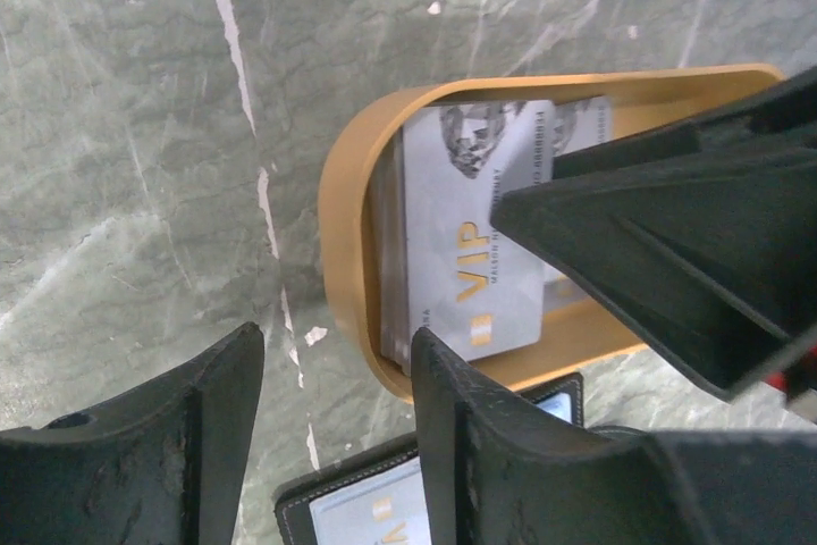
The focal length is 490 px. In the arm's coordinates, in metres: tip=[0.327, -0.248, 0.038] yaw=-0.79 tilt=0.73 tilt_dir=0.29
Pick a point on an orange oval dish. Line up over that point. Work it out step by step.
Orange oval dish: pixel (716, 85)
Spot straight below the gripper: (333, 330)
Offset right in the picture ≈ 0.150 m
Offset up in the picture ≈ 0.079 m
Picture right, in the arm's axes = (cos(yaw), sin(yaw)) = (cos(-0.79), sin(-0.79)) = (0.704, -0.710)
Picture up, in the arm's axes = (-sin(yaw), cos(yaw)) = (0.710, 0.704)
Move = offset right × picture right + offset up × picture up = 0.150 × (0.704, -0.710) + 0.079 × (0.710, 0.704) = (0.162, -0.051) m
New position = tip + move = (0.327, -0.248) + (0.162, -0.051) = (0.489, -0.299) m
Length of the move = √(0.162² + (-0.051)²) = 0.170 m
Lined up to begin with (within 0.02 m)? 0.170 ≥ 0.02, so no
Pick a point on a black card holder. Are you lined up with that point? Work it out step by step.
Black card holder: pixel (392, 453)
Spot straight below the gripper: (333, 330)
Offset right in the picture ≈ 0.037 m
Offset up in the picture ≈ -0.072 m
Picture right, in the arm's axes = (cos(yaw), sin(yaw)) = (cos(-0.79), sin(-0.79)) = (0.704, -0.710)
Picture up, in the arm's axes = (-sin(yaw), cos(yaw)) = (0.710, 0.704)
Move = offset right × picture right + offset up × picture up = 0.037 × (0.704, -0.710) + (-0.072) × (0.710, 0.704) = (-0.025, -0.077) m
New position = tip + move = (0.327, -0.248) + (-0.025, -0.077) = (0.302, -0.325) m
Length of the move = √((-0.025)² + (-0.077)²) = 0.081 m
Lined up (within 0.02 m)? 0.081 ≥ 0.02, so no
